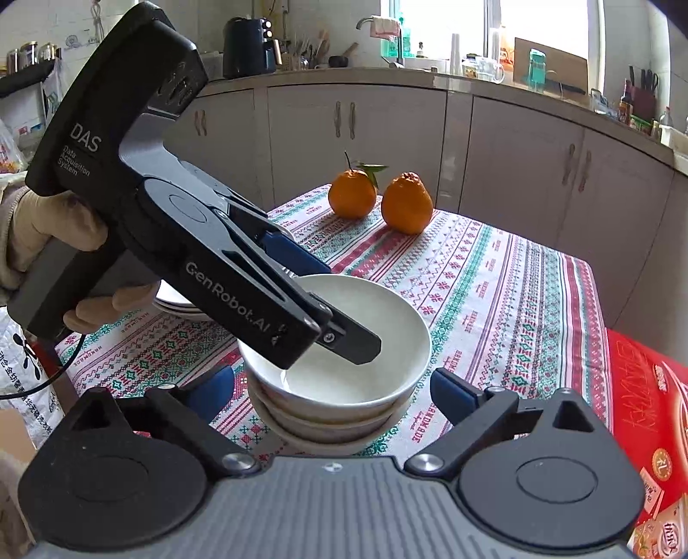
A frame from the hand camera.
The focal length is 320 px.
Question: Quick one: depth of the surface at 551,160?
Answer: Roughly 30.9 in

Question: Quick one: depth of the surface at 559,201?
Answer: Roughly 33.0 in

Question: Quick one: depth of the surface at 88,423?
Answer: Roughly 2.4 in

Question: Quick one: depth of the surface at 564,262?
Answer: Roughly 17.2 in

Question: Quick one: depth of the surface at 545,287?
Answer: Roughly 15.1 in

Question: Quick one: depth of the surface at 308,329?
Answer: Roughly 4.3 in

